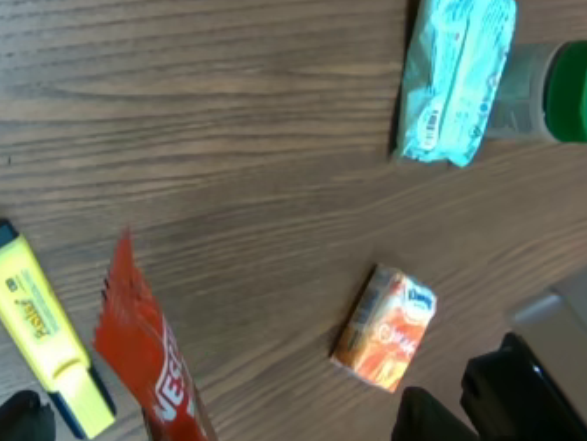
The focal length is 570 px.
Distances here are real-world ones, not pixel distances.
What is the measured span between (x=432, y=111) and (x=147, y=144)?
0.655 feet

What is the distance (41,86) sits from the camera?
0.233 metres

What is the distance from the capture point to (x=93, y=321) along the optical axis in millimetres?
271

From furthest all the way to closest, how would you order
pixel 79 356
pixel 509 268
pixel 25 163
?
1. pixel 509 268
2. pixel 79 356
3. pixel 25 163

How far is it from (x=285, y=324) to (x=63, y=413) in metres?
0.149

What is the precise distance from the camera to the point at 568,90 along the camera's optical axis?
0.384 meters

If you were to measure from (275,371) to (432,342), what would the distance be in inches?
6.58

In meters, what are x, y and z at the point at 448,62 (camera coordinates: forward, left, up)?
(0.382, -0.097, 0.101)

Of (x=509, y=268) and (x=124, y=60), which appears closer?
(x=124, y=60)

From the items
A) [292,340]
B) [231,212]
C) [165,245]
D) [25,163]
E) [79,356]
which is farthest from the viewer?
[292,340]

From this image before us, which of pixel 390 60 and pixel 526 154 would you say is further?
pixel 526 154

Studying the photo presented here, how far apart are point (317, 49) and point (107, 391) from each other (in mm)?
222

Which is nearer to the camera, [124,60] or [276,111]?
[124,60]

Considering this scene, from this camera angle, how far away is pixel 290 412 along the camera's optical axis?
38.1 cm

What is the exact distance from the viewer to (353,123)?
0.369 meters

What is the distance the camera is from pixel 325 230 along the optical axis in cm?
37.0

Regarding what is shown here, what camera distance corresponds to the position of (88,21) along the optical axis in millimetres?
242

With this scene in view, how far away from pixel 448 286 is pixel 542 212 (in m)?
0.144

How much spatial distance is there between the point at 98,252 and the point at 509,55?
311 mm

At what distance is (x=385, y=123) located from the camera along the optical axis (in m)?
0.388

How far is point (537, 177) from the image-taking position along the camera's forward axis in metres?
0.537

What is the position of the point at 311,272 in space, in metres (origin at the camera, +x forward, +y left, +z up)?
(0.369, -0.010, -0.033)

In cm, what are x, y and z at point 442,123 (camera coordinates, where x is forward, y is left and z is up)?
(39.7, -9.8, 6.5)
